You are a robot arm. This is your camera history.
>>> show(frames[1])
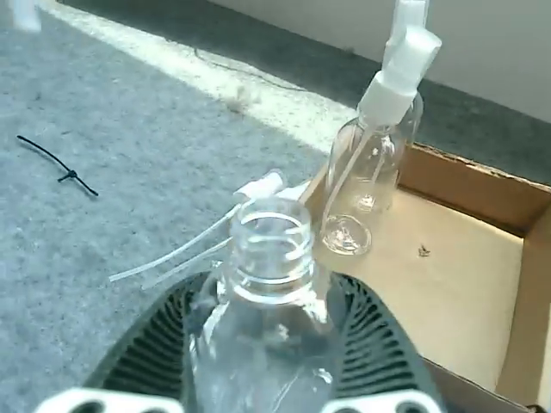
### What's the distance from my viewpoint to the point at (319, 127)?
About 36.9 cm.

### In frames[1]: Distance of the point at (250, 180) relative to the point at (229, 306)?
My estimate is 21.8 cm.

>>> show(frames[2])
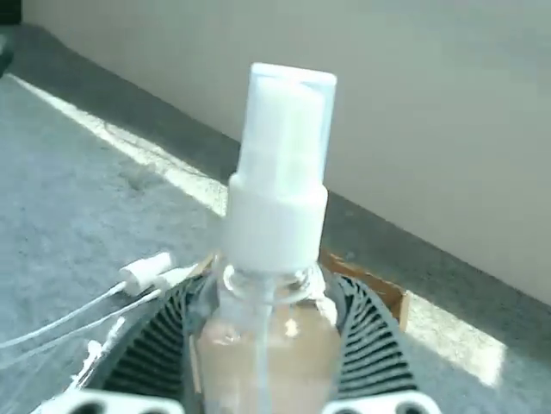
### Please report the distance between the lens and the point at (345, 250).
The point at (345, 250) sits about 41.0 cm away.

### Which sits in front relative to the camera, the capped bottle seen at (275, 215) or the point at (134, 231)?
The nearer one is the capped bottle seen at (275, 215).

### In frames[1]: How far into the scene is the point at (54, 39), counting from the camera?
46.0 cm or so.

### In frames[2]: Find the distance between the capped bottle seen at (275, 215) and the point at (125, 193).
About 32.8 cm.

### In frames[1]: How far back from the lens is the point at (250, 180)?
The camera is 31.6 cm from the point at (250, 180).

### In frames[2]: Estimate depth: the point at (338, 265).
That's 32.8 cm.

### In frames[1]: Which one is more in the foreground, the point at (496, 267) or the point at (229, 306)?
That's the point at (229, 306).

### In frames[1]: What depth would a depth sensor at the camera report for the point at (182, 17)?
Close to 51.2 cm.

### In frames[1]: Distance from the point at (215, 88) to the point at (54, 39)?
It comes to 22.2 cm.

